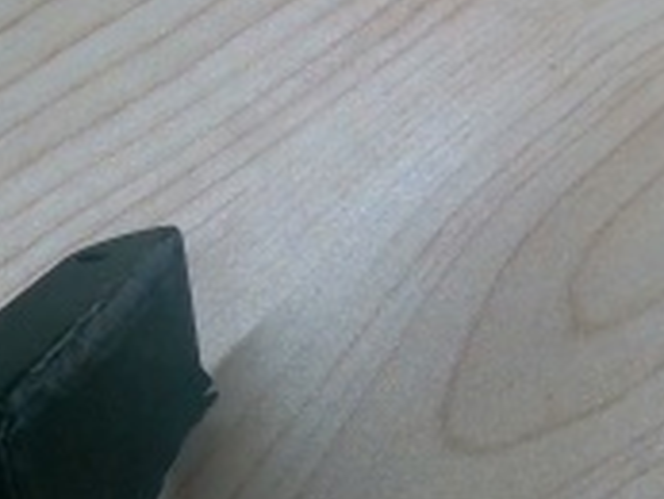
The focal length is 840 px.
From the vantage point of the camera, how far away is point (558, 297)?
103 millimetres

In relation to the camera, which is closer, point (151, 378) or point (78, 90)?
point (151, 378)

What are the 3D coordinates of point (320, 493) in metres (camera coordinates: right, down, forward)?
(-0.001, 0.028, 0.096)

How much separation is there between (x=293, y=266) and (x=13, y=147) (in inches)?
1.75

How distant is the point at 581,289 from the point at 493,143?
0.025 meters

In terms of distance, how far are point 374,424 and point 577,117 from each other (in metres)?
0.052

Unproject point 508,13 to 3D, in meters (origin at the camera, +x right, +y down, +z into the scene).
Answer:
(0.027, -0.035, 0.125)

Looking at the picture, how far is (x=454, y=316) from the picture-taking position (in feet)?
0.341

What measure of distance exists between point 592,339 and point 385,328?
0.026 meters

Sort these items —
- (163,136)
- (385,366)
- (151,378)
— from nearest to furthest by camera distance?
(151,378)
(385,366)
(163,136)

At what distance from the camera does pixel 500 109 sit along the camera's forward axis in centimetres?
11.7

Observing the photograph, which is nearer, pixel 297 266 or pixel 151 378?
pixel 151 378

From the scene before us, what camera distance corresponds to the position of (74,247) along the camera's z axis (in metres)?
0.117

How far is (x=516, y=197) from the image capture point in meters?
0.110

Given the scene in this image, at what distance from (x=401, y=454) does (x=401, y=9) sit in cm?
6.8

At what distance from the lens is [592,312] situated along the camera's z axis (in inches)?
3.98

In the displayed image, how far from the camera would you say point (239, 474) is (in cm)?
9.9

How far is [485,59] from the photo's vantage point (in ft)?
0.398

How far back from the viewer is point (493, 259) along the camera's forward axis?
0.350 feet

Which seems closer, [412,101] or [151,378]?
[151,378]

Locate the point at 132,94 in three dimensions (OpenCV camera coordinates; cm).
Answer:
(-2.8, -2.2, 12.7)

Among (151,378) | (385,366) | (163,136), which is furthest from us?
(163,136)

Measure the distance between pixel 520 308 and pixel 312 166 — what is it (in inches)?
1.37
